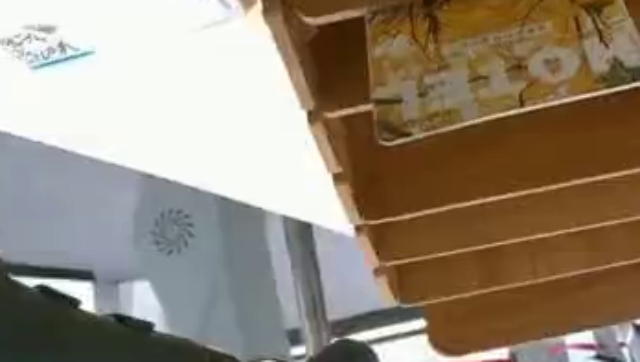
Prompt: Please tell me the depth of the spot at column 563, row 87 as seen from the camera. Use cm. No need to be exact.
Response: 15 centimetres.

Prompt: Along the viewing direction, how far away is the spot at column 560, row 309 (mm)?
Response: 296 millimetres.

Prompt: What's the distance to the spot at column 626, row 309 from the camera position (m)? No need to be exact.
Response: 0.29 metres.

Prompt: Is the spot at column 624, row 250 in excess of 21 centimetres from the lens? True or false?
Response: True.

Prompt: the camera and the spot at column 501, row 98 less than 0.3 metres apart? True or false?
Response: True.

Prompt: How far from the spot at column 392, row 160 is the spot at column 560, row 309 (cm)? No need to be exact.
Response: 10 centimetres.

